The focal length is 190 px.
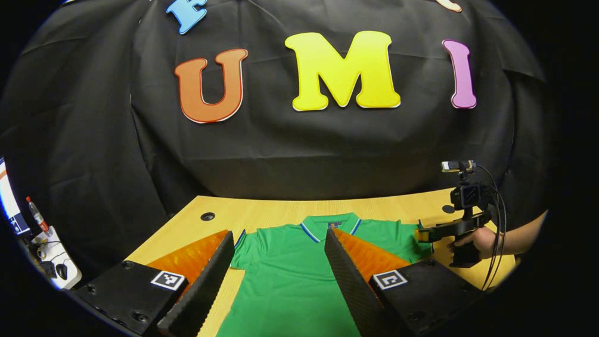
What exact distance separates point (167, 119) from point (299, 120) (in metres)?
0.526

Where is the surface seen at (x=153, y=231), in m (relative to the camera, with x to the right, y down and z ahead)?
(-0.679, 0.360, 0.660)

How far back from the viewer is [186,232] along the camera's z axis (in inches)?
18.87

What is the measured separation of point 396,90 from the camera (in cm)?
50.5

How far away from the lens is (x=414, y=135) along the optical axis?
0.534 meters

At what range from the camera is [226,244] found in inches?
4.82

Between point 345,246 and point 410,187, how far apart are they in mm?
645

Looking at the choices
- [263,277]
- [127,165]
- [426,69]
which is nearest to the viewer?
[263,277]

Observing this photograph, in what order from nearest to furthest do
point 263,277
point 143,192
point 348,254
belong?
point 348,254, point 263,277, point 143,192

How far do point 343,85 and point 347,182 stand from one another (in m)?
0.365

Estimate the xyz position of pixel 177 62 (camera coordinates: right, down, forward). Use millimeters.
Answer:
(-480, -475, 532)

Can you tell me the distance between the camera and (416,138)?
539 millimetres

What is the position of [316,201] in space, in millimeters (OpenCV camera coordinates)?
(62, 135, 664)

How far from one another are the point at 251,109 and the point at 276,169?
24.5 centimetres

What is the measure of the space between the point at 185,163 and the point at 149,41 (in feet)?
2.226

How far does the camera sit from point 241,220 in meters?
0.566

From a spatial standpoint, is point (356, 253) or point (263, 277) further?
point (263, 277)

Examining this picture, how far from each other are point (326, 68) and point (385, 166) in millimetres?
409

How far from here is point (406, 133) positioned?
0.537m

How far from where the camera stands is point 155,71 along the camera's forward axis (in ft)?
1.695

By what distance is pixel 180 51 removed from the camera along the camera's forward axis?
1.682 ft

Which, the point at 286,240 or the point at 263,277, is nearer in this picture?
the point at 263,277

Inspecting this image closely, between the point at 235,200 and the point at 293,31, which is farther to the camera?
the point at 235,200
